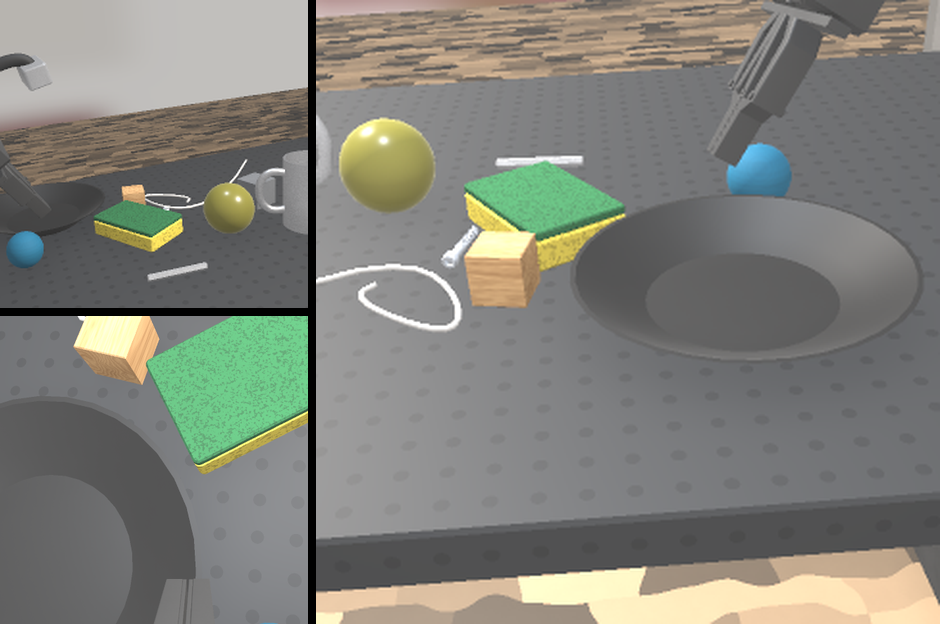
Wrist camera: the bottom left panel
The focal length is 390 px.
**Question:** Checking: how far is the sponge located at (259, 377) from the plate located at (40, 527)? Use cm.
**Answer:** 14.6 centimetres

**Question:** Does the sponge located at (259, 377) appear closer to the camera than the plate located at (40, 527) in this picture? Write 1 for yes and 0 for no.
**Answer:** 1

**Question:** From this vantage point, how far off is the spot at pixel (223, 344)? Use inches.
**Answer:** 8.0 inches

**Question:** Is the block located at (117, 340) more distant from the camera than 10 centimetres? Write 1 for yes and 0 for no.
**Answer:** 1

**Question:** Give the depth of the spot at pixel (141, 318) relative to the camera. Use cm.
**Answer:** 21.5 centimetres

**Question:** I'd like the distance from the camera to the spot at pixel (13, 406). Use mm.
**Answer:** 230 millimetres

